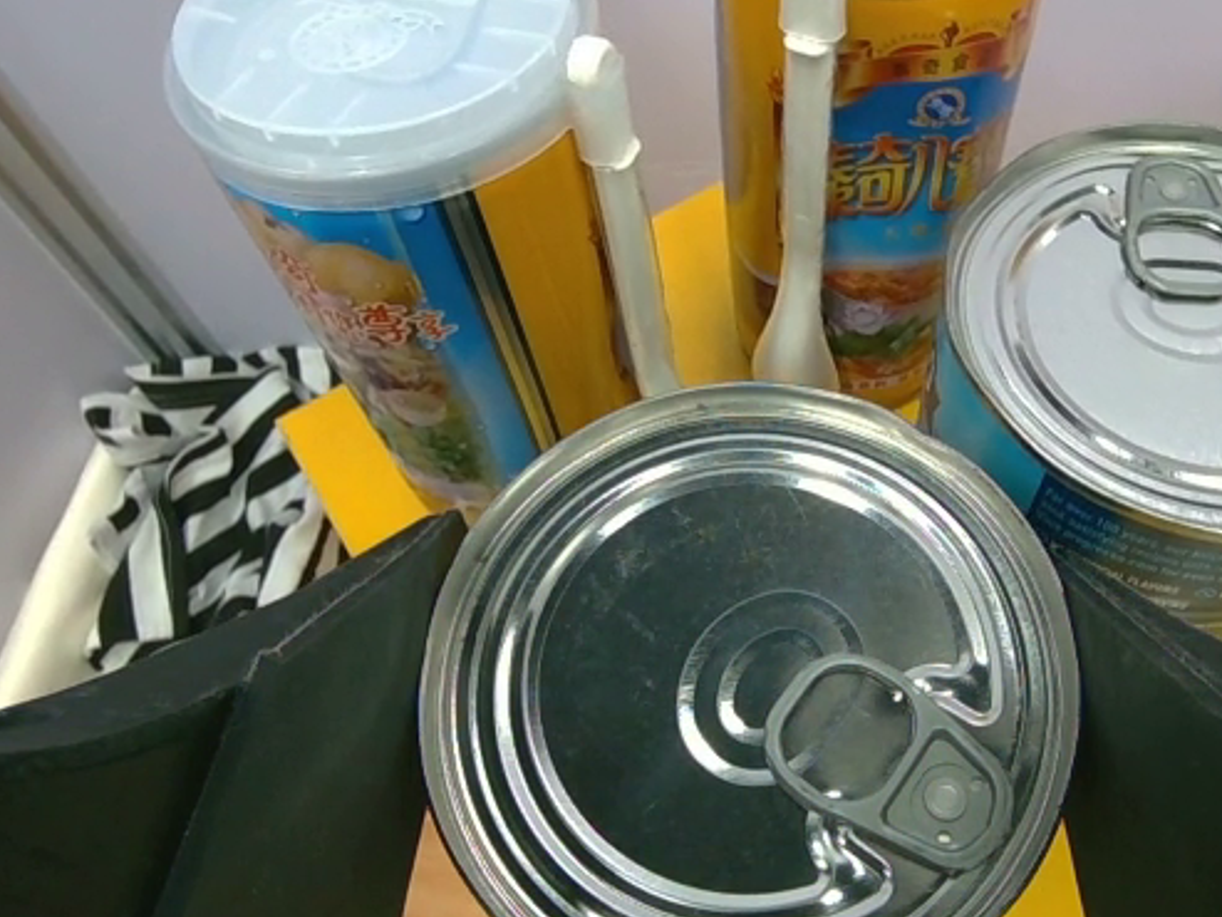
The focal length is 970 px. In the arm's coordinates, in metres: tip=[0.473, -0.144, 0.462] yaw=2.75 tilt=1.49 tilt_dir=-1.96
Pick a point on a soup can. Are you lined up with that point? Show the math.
Soup can: at (365, 83)
Going straight down, the gripper lands at: (754, 558)
Offset right in the image ≈ -0.057 m
Offset up in the image ≈ 0.049 m
Image right, in the arm's axes = (cos(yaw), sin(yaw)) = (cos(2.75), sin(2.75)) = (-0.924, 0.382)
Image up, in the arm's axes = (-sin(yaw), cos(yaw)) = (-0.382, -0.924)
Move = offset right × image right + offset up × image up = -0.057 × (-0.924, 0.382) + 0.049 × (-0.382, -0.924) = (0.034, -0.067) m
Goal = tip + move = (0.473, -0.144) + (0.034, -0.067) = (0.507, -0.211) m
Length of the move = √(0.034² + (-0.067)²) = 0.075 m
Lined up (within 0.02 m)? 0.075 ≥ 0.02, so no
